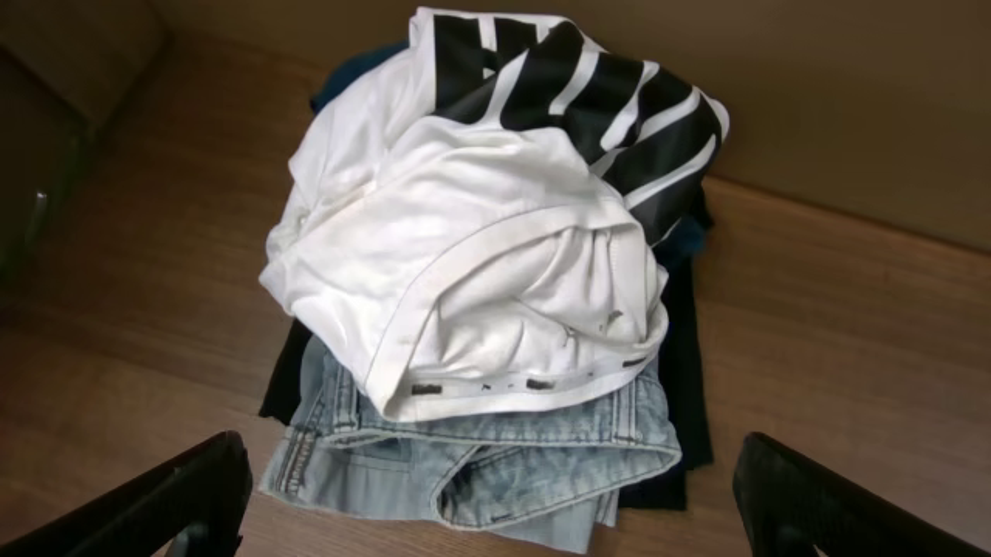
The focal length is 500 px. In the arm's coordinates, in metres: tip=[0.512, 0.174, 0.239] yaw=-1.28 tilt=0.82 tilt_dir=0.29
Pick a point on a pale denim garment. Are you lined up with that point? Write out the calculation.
Pale denim garment: pixel (517, 474)
Where the gripper would land if lowered vertically: (489, 465)
Gap right in the image ≈ 0.015 m
Gap up in the image ≈ -0.005 m
Image right, in the arm's axes = (cos(yaw), sin(yaw)) = (cos(-1.28), sin(-1.28)) = (0.287, -0.958)
Image up, in the arm's axes = (-sin(yaw), cos(yaw)) = (0.958, 0.287)
Move = gap right · image right + gap up · image up = 0.015 · (0.287, -0.958) + (-0.005) · (0.958, 0.287) = (0.000, -0.016) m
New position = tip + move = (0.512, 0.174) + (0.000, -0.016) = (0.512, 0.158) m
Distance to move = √(0.000² + (-0.016)²) = 0.016 m
Lined up (within 0.02 m)? 0.016 < 0.02, so yes
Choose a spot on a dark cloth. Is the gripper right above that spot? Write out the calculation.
Dark cloth: pixel (658, 492)
Where the gripper would land if lowered vertically: (489, 465)
Gap right in the image ≈ 0.106 m
Gap up in the image ≈ -0.015 m
Image right, in the arm's axes = (cos(yaw), sin(yaw)) = (cos(-1.28), sin(-1.28)) = (0.287, -0.958)
Image up, in the arm's axes = (-sin(yaw), cos(yaw)) = (0.958, 0.287)
Move = gap right · image right + gap up · image up = 0.106 · (0.287, -0.958) + (-0.015) · (0.958, 0.287) = (0.016, -0.106) m
New position = tip + move = (0.512, 0.174) + (0.016, -0.106) = (0.528, 0.068) m
Distance to move = √(0.016² + (-0.106)²) = 0.107 m
Lined up (within 0.02 m)? 0.107 ≥ 0.02, so no
